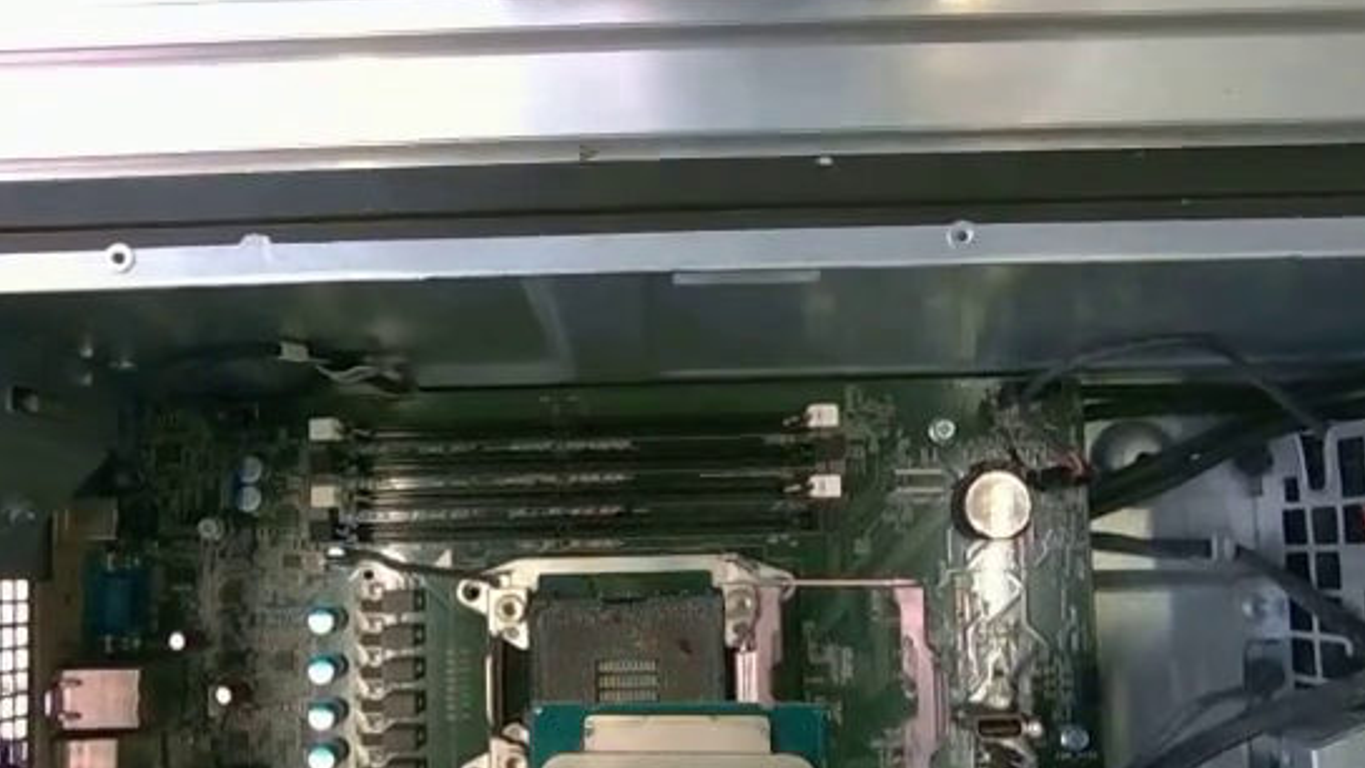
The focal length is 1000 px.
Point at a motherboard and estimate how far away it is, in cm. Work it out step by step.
Position in the image: (350, 593)
Edge pixels: (59, 671), (1095, 675)
Size in the image = √((1095 − 59)² + (675 − 671)²) = 1036 px
Real size ≈ 30.1 cm
Depth = focal length × real size ÷ size in the image = 1000 × 30.1 ÷ 1036 = 29.1 cm
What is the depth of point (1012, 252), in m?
0.161
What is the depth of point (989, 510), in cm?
30.0
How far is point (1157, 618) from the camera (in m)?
0.315
